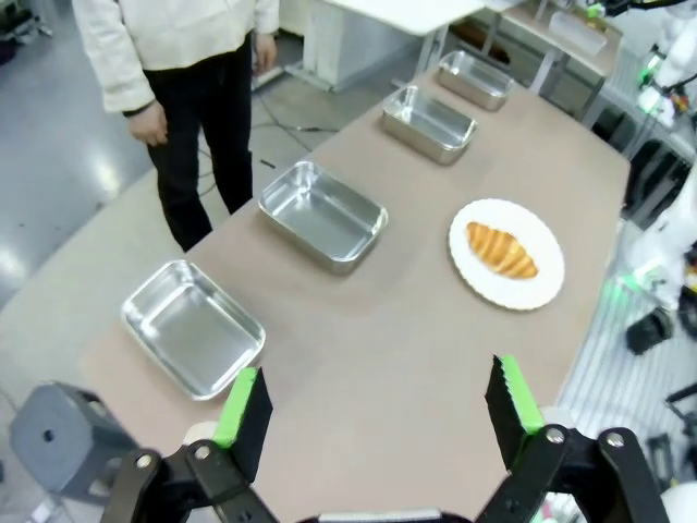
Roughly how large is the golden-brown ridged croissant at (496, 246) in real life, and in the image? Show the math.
Real size: about 13.4 cm
Edge pixels: (472, 222), (528, 278)
Apparent size = sqrt((528 - 472)^2 + (278 - 222)^2) = 79 px
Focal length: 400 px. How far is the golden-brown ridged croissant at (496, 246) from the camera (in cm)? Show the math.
Distance from the camera = focal length * real size / apparent size = 400 * 13.4 / 79 = 67.8 cm
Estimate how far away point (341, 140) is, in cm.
75.7
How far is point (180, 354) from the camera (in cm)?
50.2
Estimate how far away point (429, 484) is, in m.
0.462
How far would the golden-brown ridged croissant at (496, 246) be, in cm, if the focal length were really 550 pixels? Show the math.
Distance from the camera = focal length * real size / apparent size = 550 * 13.4 / 79 = 93.3 cm
